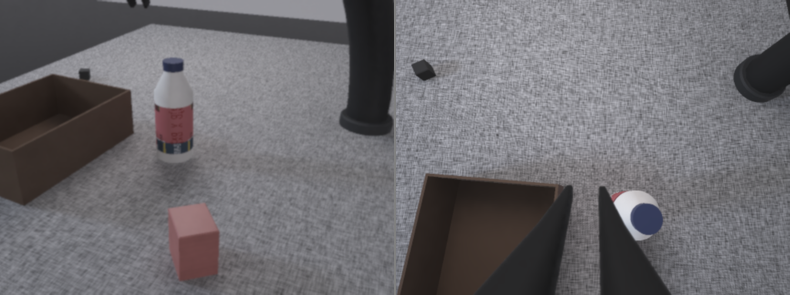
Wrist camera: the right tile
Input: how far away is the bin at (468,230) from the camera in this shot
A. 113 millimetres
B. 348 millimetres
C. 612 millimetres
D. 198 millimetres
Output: B. 348 millimetres
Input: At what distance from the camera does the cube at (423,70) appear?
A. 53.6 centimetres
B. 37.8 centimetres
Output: B. 37.8 centimetres
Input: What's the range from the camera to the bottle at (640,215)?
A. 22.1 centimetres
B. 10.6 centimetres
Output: A. 22.1 centimetres
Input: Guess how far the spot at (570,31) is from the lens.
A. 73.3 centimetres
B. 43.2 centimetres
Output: B. 43.2 centimetres
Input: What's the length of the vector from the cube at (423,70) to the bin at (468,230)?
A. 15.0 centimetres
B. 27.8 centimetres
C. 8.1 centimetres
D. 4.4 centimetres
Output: B. 27.8 centimetres
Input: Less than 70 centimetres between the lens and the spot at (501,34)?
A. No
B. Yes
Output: B. Yes
